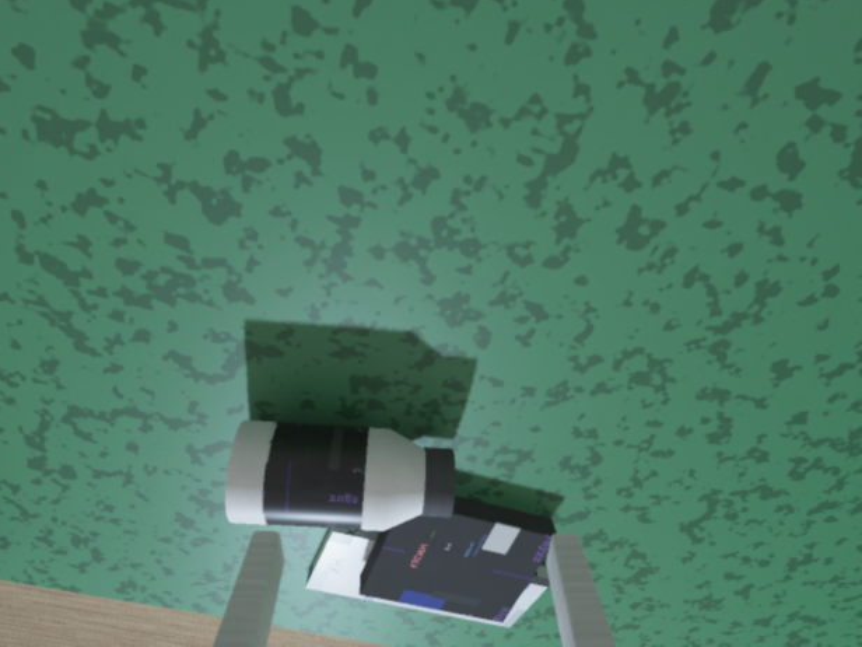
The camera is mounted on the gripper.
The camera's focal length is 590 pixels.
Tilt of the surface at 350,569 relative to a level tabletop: 0 degrees
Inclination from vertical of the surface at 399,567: 80 degrees
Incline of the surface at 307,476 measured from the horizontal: 49 degrees
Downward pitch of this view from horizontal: 53 degrees
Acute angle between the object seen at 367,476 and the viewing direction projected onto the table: 82 degrees
